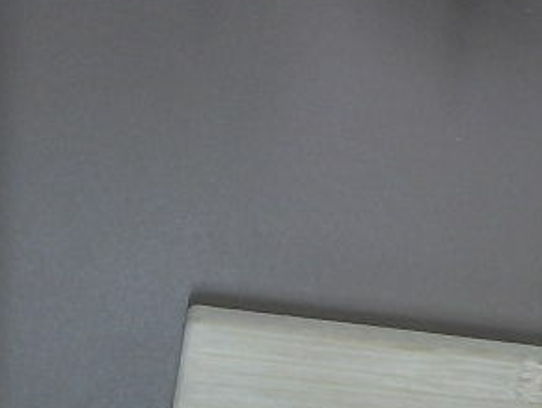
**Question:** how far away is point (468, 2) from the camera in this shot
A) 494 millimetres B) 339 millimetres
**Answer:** B

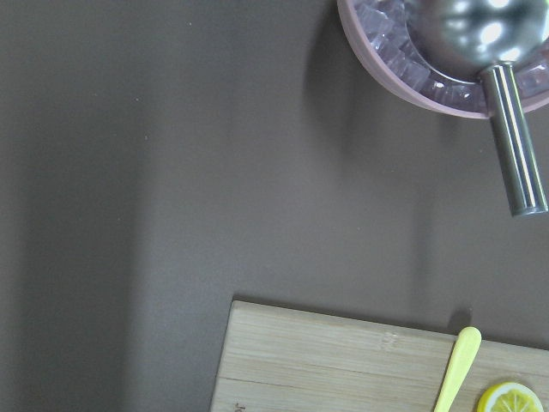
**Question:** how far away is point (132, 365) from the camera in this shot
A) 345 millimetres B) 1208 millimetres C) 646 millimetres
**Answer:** A

